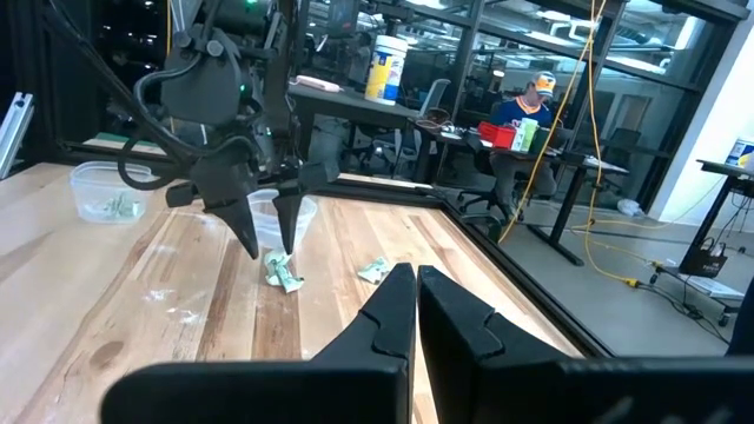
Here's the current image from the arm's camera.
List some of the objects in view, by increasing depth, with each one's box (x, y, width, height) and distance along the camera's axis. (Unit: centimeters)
clear plastic container: [70, 161, 84, 63], 46.4 cm
crumpled banknote: [264, 251, 40, 42], 47.0 cm
crumpled banknote: [357, 257, 33, 28], 49.6 cm
black desk: [289, 85, 129, 74], 118.1 cm
disinfecting wipes canister: [365, 35, 43, 70], 127.2 cm
red box: [478, 122, 38, 28], 238.5 cm
black desk: [467, 135, 161, 131], 275.8 cm
black desk: [410, 119, 58, 66], 292.4 cm
office chair: [457, 134, 72, 87], 305.7 cm
office chair: [601, 128, 40, 68], 398.7 cm

